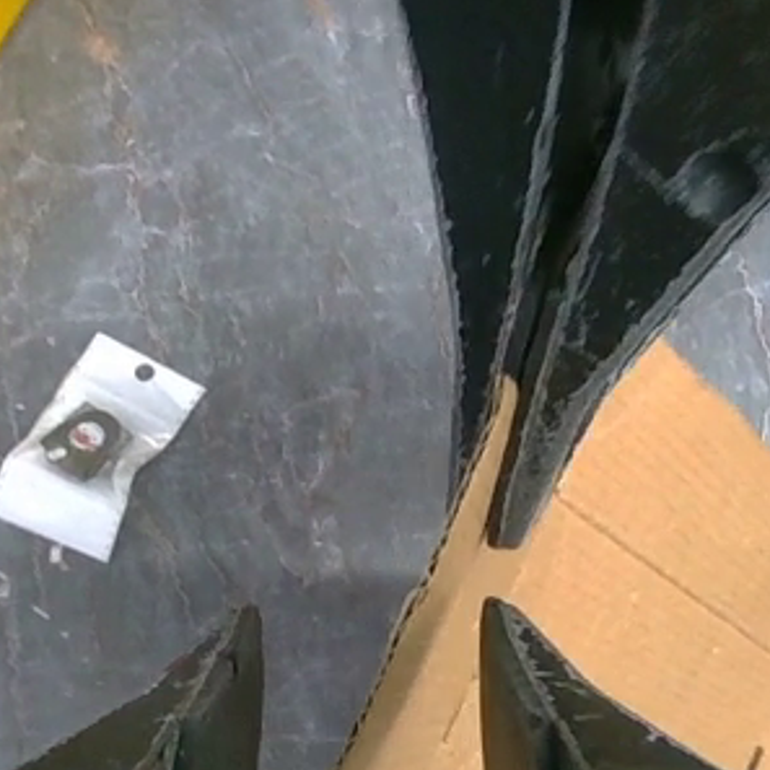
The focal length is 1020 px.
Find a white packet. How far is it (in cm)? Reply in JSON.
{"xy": [120, 403], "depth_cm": 41.0}
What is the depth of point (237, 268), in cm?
43.0
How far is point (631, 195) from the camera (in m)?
0.104
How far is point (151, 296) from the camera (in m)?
0.425
